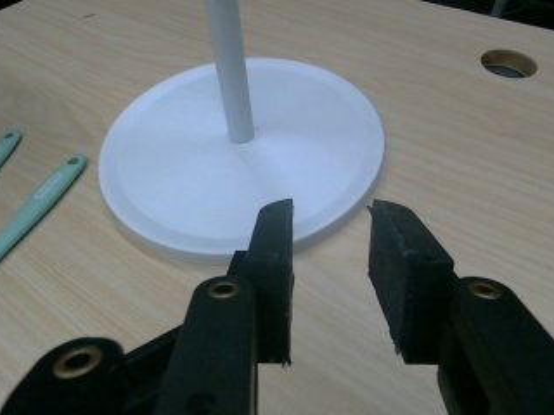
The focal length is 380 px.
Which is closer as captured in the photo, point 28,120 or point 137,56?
point 28,120

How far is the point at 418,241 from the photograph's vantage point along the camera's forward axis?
0.262ft

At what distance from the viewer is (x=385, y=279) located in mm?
89

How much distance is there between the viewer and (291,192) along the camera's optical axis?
0.25 m

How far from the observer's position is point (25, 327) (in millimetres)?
216

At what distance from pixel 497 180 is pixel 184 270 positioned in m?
0.22

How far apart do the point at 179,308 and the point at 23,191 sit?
0.16 m

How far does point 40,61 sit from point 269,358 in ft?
1.42

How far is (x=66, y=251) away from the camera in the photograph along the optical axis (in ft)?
0.80

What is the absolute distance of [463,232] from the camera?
22.8 cm

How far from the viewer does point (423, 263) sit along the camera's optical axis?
0.238 ft

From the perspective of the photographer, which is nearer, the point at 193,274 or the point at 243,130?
the point at 193,274

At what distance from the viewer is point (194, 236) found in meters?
0.23

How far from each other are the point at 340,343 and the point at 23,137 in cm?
30.0

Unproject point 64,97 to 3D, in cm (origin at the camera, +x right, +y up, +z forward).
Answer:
(-19.1, 9.9, 35.0)

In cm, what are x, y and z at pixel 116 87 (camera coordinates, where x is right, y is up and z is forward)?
(-14.7, 11.1, 35.5)

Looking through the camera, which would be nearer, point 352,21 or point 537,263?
point 537,263
